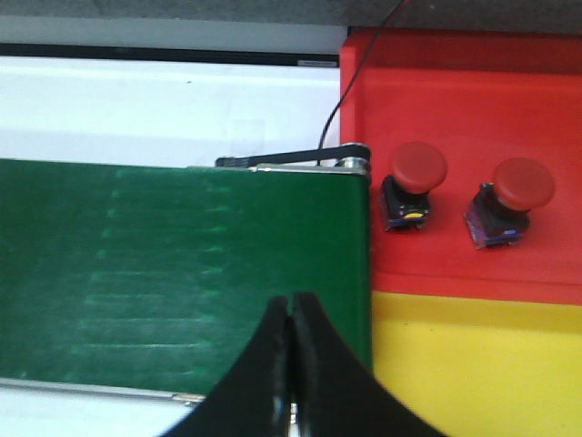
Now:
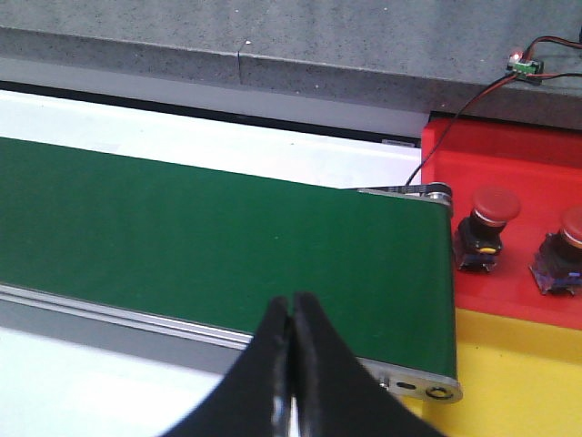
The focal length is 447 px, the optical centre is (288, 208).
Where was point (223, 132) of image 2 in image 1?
[100, 76]
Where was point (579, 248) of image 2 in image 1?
[512, 209]
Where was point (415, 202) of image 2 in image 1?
[326, 176]
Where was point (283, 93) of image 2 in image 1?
[160, 20]
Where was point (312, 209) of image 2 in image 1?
[203, 206]
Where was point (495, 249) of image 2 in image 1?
[421, 214]
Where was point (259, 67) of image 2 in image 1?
out of view
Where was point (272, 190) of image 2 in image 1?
[152, 185]
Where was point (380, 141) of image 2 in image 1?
[296, 63]
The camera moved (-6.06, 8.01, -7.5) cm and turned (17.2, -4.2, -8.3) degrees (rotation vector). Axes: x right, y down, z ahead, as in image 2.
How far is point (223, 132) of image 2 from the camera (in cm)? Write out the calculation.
In image 1: (100, 76)
Lens distortion: small
Without the rotation = (100, 76) rotated by (-17.2, 4.2, 8.3) degrees = (155, 194)
Shift in x = 155 − 223 = -68 px
Pixels from centre = 155 − 288 = -133 px
Depth = (focal length × move right − pixels from centre × move ahead) / shift = (447 × (-6.06) − (-133) × (-7.5)) / (-68) = (-2708.82 − 997.5) / (-68) = -3706.32 / (-68) = 54.5 cm
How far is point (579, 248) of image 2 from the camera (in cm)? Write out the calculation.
In image 1: (512, 209)
Lens distortion: small
Without the rotation = (512, 209) rotated by (-17.2, 4.2, 8.3) degrees = (557, 389)
Shift in y = 389 − 248 = 141 px
Pixels from centre = 389 − 208 = 181 px
Depth = (focal length × move down − pixels from centre × move ahead) / shift = (447 × 8.01 − 181 × (-7.5)) / 141 = (3580.47 − (-1357.5)) / 141 = 4937.97 / 141 = 35.0 cm
